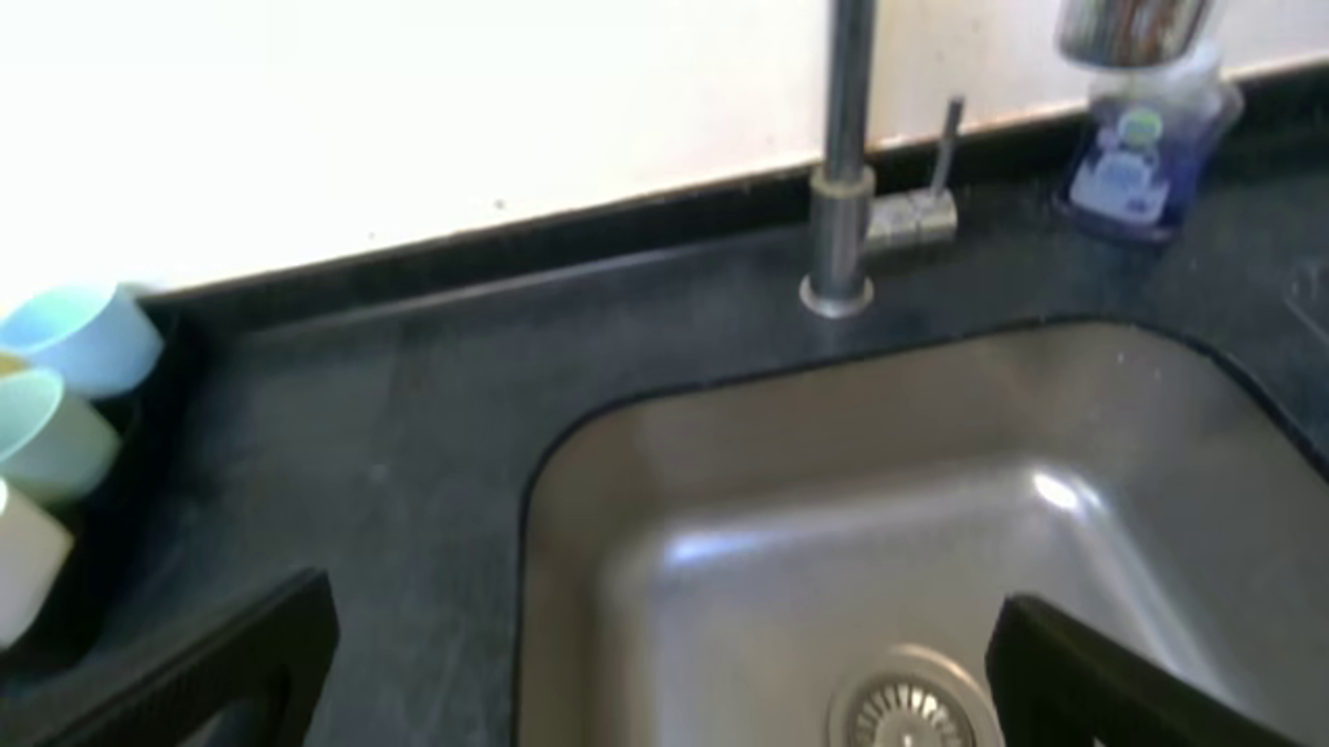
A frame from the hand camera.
Any idea how wide the soap bottle is? Answer in centimetres. Digits only.
7.7
Guess how far the faucet is from the lens. Answer in centimetres. Digits only.
40.7
In the actual world, the soap bottle at (1165, 111) is how far from the faucet at (860, 225)? Answer in centimetres. Digits only.
19.5
Depth of the soap bottle from the viewer? Answer in centimetres. Digits only.
40.3
